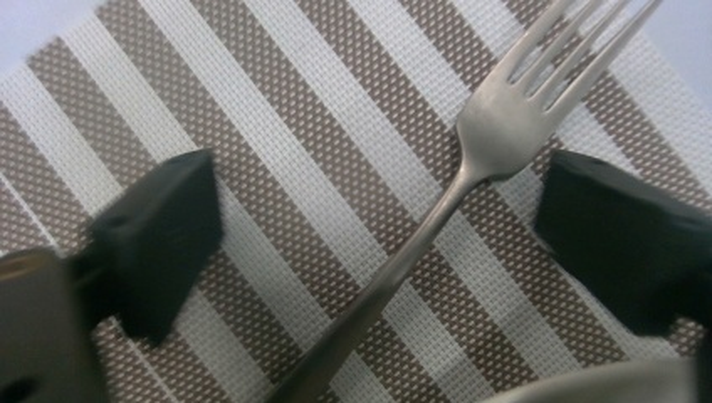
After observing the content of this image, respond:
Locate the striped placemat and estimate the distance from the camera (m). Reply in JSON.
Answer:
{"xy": [277, 143], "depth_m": 0.099}

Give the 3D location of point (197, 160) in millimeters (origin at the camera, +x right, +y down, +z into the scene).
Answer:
(-34, -9, 79)

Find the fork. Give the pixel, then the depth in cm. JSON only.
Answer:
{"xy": [469, 180], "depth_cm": 9.5}

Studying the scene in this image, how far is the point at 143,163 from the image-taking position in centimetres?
9.8

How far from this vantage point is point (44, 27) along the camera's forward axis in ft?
0.327

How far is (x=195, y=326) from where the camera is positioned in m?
0.096

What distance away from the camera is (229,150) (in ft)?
0.323

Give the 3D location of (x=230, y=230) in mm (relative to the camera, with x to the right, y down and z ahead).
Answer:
(-33, 8, 97)

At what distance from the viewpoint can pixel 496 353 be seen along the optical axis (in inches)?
3.82

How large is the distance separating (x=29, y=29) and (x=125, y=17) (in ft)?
0.085

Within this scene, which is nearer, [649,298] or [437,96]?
[649,298]

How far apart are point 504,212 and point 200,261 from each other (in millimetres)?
77

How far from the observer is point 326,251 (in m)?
0.097

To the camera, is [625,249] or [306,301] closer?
[625,249]

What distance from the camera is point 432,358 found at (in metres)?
0.097

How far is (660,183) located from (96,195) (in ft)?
0.506

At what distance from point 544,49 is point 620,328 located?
0.079 metres

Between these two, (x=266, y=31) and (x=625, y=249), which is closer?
(x=625, y=249)

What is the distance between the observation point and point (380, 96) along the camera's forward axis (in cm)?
10.0
